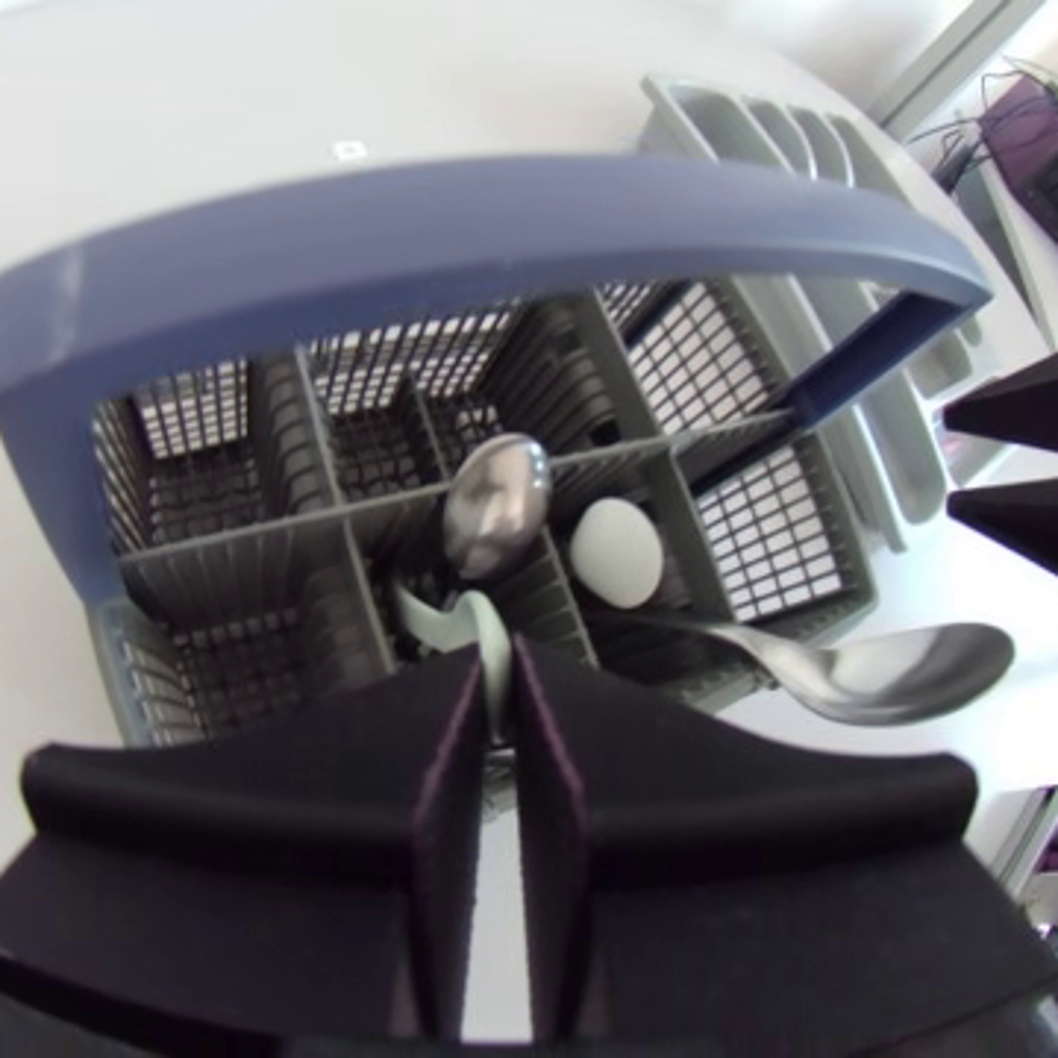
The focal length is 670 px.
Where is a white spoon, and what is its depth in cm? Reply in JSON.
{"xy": [618, 551], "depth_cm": 16.7}
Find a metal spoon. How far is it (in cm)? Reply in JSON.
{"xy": [501, 504], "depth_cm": 16.2}
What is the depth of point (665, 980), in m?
0.03
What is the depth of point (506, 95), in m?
0.42
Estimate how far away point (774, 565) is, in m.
0.24
